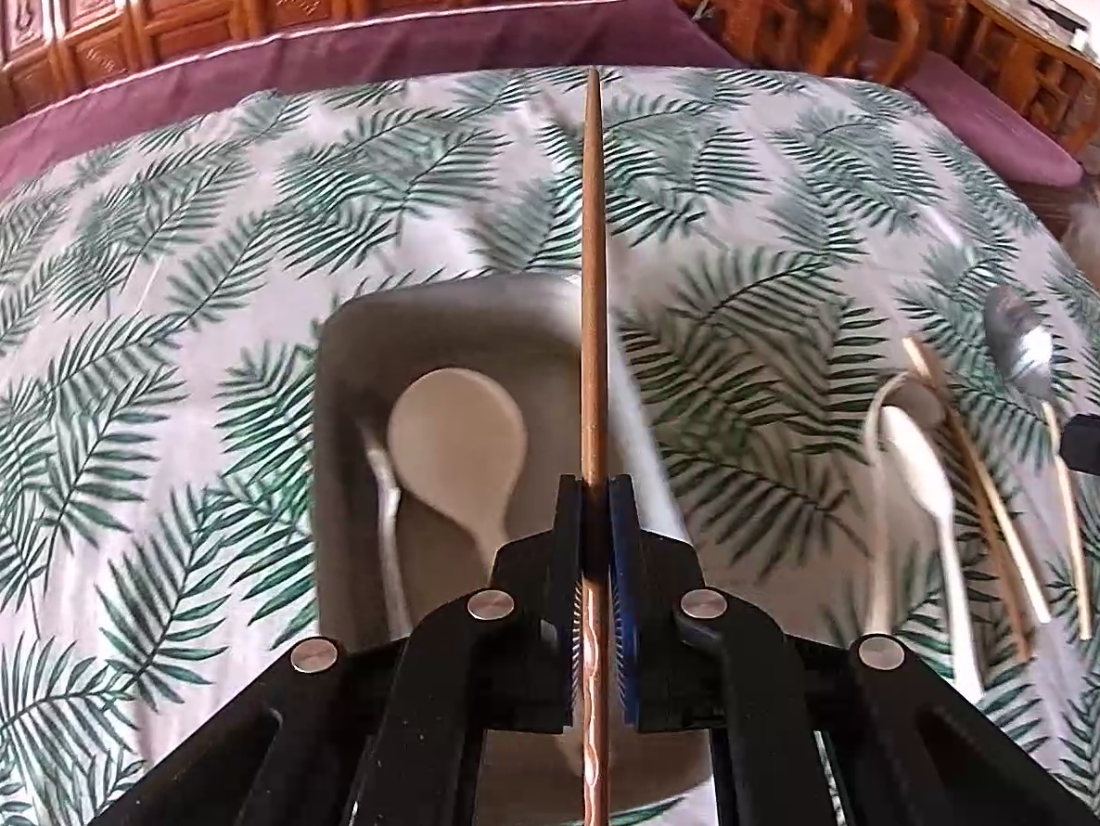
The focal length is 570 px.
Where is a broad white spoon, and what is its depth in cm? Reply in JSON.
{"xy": [458, 444], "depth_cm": 22.2}
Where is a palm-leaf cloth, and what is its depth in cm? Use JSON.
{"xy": [134, 322], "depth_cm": 27.2}
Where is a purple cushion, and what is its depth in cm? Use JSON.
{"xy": [410, 35], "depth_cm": 81.7}
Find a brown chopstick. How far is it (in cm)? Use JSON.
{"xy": [593, 277], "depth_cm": 14.2}
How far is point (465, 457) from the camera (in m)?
0.221
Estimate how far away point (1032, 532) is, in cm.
24.2
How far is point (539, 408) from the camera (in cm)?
26.2
